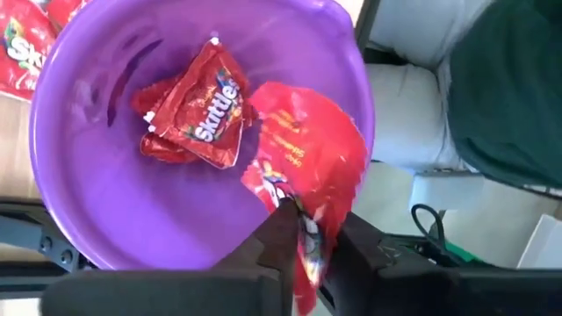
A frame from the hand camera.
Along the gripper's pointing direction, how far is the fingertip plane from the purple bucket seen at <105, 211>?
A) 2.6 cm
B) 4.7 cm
A
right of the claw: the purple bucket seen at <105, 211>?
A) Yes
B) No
B
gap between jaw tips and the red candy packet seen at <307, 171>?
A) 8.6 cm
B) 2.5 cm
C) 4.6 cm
B
